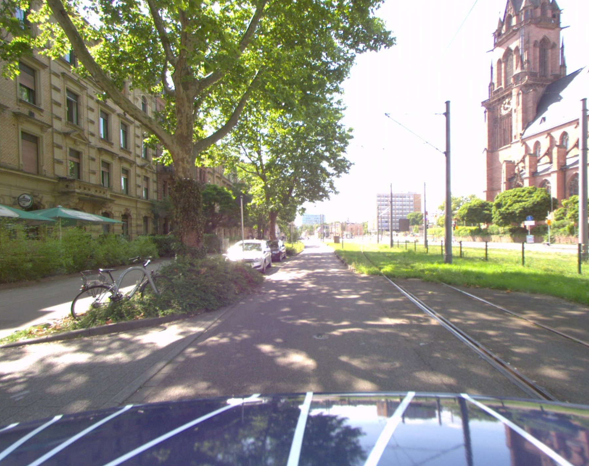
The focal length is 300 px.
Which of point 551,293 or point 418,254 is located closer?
point 551,293

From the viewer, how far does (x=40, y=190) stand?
59.0 feet

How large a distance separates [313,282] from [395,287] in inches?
120

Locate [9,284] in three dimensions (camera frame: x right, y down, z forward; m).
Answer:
(-8.76, 1.62, 9.78)

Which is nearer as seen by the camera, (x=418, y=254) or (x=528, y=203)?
(x=418, y=254)

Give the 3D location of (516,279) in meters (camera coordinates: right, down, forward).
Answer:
(7.21, 1.49, 9.26)

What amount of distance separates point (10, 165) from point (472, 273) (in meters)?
22.4

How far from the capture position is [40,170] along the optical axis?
1806cm

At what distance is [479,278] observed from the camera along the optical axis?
9061mm

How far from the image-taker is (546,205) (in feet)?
124

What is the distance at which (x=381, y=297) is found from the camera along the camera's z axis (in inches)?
310

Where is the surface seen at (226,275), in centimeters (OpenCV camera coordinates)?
(-183, 116, 836)

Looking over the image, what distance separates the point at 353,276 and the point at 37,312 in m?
9.57

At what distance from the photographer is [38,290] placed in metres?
10.1

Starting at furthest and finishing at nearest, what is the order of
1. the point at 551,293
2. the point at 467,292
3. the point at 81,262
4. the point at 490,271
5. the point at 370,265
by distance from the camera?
the point at 370,265
the point at 81,262
the point at 490,271
the point at 467,292
the point at 551,293

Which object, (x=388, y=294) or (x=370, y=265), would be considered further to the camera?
(x=370, y=265)

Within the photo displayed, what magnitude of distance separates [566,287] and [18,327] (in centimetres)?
1269

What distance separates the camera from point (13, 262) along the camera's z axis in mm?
10024

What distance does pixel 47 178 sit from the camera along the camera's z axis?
1837cm

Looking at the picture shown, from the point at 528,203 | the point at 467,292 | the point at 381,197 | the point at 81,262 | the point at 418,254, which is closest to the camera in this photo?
the point at 467,292

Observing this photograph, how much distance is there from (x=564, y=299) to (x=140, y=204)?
29.3 meters

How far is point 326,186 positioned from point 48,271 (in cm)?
2096

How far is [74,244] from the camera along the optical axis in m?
12.4
